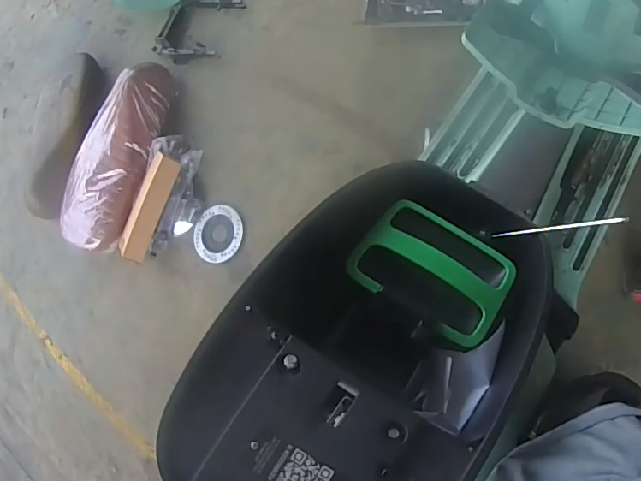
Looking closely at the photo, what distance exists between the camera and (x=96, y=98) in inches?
71.76

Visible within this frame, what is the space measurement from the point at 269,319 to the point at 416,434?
0.17 m

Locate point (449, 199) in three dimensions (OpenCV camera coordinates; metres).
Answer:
(0.161, -0.052, 0.649)

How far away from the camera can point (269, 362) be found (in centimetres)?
45.6

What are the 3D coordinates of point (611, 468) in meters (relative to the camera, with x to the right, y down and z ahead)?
(0.249, 0.209, 0.388)

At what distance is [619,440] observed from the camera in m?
0.41

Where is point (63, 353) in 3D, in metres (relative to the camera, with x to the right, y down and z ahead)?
(-0.973, 0.386, 1.746)

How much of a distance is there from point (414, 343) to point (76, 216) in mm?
1480

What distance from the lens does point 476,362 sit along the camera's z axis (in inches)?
21.59

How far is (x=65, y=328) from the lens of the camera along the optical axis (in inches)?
68.24

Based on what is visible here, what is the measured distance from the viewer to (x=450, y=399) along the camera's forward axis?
0.54 m

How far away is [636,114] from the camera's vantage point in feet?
2.32

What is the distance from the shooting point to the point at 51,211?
174.5cm

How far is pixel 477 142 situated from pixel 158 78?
1169mm

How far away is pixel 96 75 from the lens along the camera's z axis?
1864 millimetres
